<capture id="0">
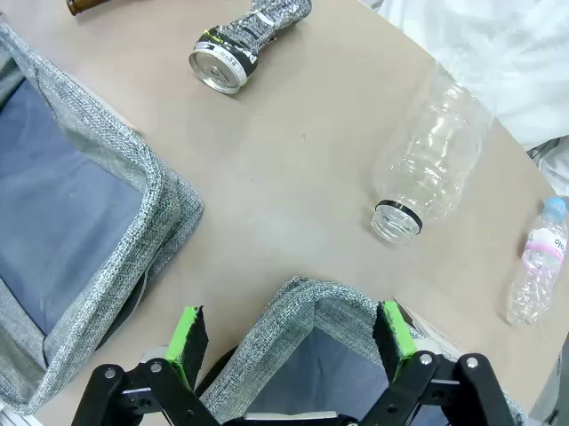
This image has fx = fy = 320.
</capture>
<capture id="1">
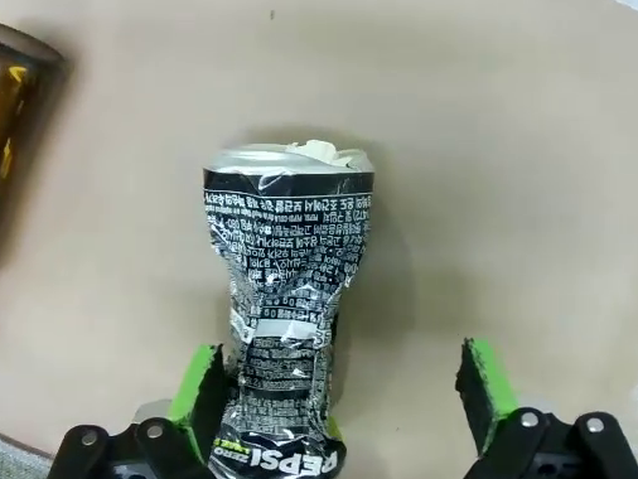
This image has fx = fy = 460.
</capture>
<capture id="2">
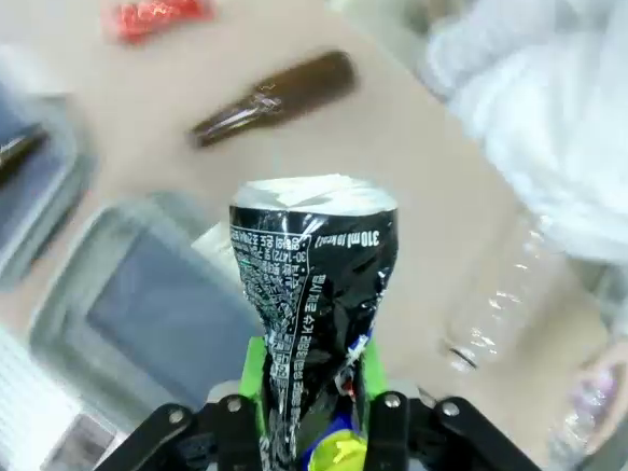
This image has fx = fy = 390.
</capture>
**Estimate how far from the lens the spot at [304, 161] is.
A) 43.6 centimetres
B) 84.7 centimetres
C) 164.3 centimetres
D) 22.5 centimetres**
A) 43.6 centimetres

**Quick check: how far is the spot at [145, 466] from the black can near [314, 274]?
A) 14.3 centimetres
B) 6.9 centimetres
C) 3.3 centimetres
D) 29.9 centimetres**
B) 6.9 centimetres

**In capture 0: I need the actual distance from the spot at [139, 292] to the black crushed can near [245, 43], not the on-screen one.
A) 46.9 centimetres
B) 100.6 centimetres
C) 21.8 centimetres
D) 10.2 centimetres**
C) 21.8 centimetres

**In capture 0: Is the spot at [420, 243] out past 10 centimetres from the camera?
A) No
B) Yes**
B) Yes

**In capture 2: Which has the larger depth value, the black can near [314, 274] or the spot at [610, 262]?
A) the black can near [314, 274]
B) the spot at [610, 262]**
B) the spot at [610, 262]

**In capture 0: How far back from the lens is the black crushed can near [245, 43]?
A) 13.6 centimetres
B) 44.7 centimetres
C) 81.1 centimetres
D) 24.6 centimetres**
D) 24.6 centimetres

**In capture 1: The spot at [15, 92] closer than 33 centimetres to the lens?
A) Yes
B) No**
A) Yes

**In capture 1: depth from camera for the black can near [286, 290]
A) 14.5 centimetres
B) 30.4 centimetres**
A) 14.5 centimetres

